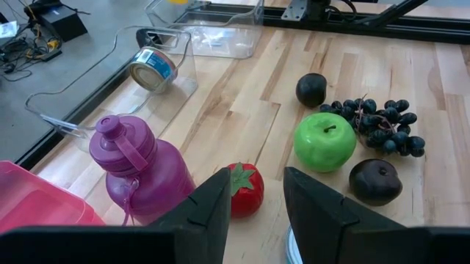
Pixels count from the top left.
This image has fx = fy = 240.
fingertip-to-can at (152,67) distance ... 390 millimeters.
left/right shift for the purple bottle at (149,180) ... Left by 83 millimeters.
the tomato at (247,180) forward separation from fingertips along the gripper's pointing direction ... 149 millimeters.
Wrist-cam up/down from the tool axis toward the purple bottle at (149,180) ... Down.
viewer distance to the purple bottle at (149,180) ... 196 millimeters.
